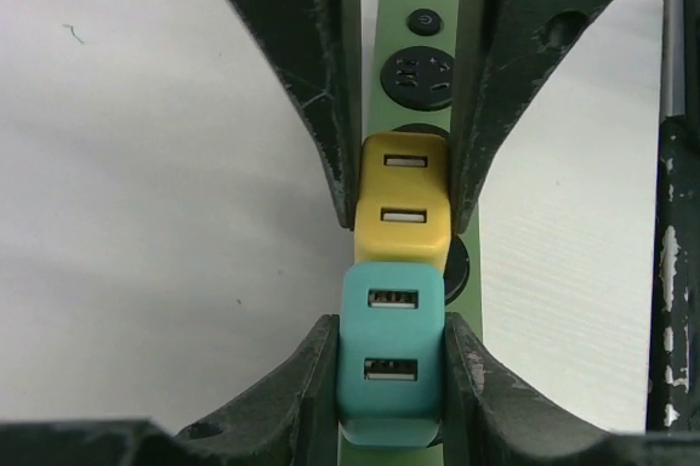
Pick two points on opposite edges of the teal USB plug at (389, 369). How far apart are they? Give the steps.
True size ~ 4.5 cm
Opposite edges: (387, 447), (393, 264)
Size in the image = sqrt((393 - 387)**2 + (447 - 264)**2) = 183 px
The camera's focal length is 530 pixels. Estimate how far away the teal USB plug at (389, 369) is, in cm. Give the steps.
Distance = focal length * true size / size in the image = 530 * 4.5 / 183 = 13.0 cm
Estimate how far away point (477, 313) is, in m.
0.176
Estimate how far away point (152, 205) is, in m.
0.224
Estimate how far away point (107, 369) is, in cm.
19.1
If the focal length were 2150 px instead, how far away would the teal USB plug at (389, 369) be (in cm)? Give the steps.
Distance = focal length * true size / size in the image = 2150 * 4.5 / 183 = 52.9 cm
